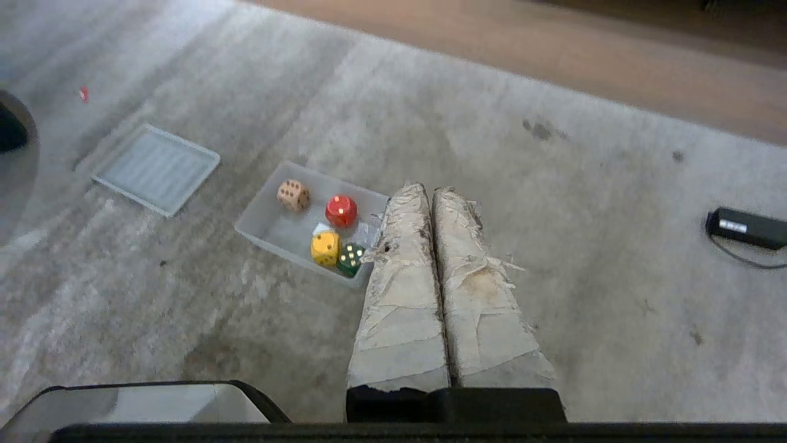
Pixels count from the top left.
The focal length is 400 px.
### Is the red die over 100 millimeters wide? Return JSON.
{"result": false}

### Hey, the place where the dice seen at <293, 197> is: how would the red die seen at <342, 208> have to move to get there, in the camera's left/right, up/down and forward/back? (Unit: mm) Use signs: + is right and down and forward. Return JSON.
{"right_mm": -104, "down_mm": -22, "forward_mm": 28}

